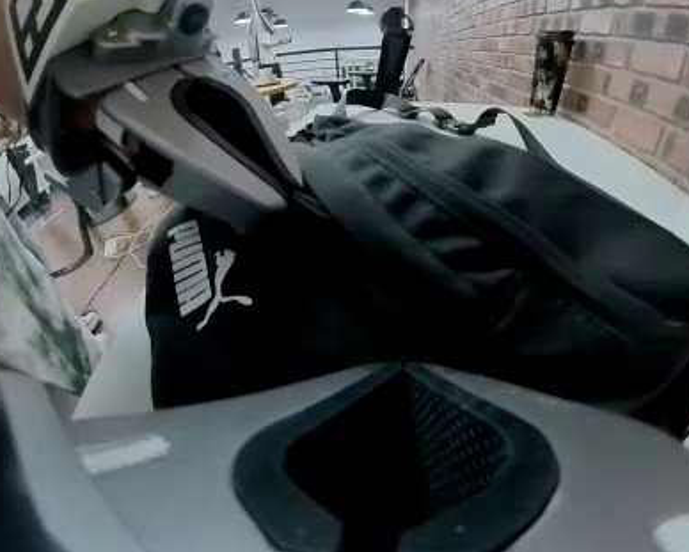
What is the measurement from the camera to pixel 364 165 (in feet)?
0.461

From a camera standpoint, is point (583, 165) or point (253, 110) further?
point (583, 165)

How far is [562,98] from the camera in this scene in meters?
0.410

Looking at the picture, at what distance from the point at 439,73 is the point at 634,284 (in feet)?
8.188

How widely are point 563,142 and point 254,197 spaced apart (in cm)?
47.4

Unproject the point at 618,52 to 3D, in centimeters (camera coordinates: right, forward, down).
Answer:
(46.0, 20.9, -38.4)

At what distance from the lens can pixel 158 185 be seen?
0.114m

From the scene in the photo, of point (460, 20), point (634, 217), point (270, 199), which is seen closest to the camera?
point (634, 217)

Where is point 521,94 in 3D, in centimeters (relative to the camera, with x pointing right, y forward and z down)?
(53.3, 59.8, -56.3)

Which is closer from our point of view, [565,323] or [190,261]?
[565,323]

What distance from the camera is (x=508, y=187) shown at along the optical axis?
0.098m

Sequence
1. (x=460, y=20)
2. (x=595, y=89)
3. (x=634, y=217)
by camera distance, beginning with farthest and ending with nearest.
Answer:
(x=460, y=20) → (x=595, y=89) → (x=634, y=217)

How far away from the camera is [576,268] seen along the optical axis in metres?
0.072

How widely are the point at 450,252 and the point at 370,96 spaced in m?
0.515

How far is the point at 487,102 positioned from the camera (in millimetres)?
883

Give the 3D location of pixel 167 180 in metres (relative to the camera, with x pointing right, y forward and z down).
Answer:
(-0.081, 0.110, -0.040)

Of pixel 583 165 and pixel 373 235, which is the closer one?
pixel 373 235

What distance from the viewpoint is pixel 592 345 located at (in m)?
0.065

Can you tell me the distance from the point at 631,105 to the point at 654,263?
485 mm

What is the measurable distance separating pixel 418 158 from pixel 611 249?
101mm

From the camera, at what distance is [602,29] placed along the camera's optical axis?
0.220 m

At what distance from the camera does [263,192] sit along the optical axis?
12.5 cm

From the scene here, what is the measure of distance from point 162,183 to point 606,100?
0.648m
